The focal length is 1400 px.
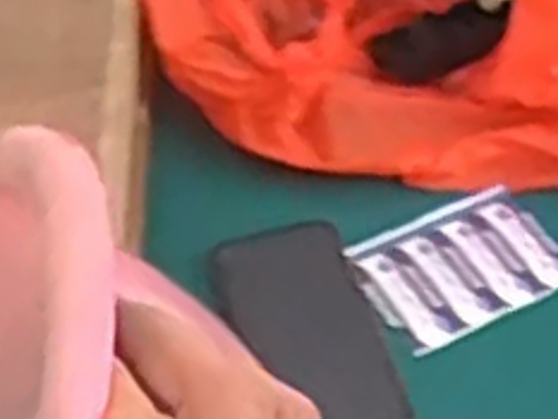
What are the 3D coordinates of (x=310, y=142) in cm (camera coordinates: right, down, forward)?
(1.9, -4.2, 87.4)

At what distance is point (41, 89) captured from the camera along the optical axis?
87.1cm

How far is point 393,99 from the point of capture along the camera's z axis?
2.873 ft

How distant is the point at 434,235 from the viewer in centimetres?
82.9

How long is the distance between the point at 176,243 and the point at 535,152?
22.1 cm

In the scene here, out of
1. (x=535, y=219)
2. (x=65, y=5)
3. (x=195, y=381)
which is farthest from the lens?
(x=65, y=5)

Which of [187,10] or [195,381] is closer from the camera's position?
[195,381]

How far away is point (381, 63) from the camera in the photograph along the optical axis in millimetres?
914

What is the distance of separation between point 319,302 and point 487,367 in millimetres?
108

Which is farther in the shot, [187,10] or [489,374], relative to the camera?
[187,10]

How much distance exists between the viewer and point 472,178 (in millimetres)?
846

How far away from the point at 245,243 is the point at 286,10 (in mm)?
201

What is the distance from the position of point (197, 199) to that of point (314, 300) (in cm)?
10.1

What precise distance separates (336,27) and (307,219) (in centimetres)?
13.4

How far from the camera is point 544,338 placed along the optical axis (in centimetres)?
75.0

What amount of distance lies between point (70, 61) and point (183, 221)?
0.444 ft

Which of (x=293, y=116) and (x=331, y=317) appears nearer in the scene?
(x=331, y=317)

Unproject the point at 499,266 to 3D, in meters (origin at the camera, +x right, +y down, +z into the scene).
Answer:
(0.128, 0.034, 0.809)

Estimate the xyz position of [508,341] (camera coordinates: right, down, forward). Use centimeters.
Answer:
(12.4, 7.1, 74.8)

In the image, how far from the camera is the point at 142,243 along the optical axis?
2.672 feet

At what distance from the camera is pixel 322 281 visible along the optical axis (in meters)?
0.807

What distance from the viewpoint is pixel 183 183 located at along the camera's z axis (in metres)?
0.852

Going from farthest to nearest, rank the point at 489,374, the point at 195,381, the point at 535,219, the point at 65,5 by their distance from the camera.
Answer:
1. the point at 65,5
2. the point at 535,219
3. the point at 489,374
4. the point at 195,381
